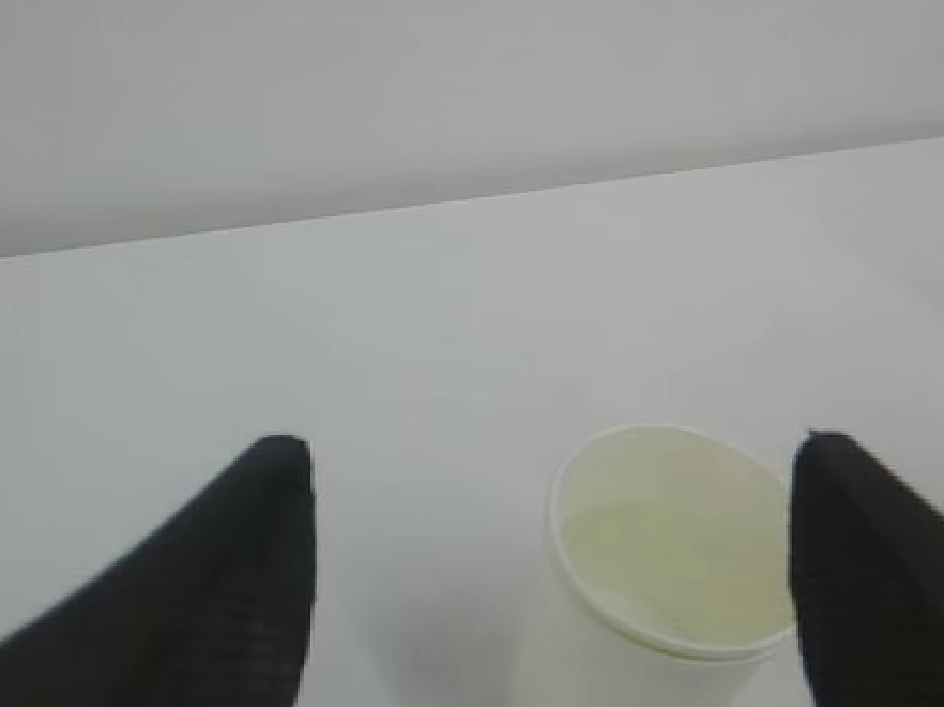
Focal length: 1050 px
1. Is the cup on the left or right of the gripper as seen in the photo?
right
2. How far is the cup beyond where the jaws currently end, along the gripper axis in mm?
about 162 mm
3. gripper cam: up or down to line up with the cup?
down
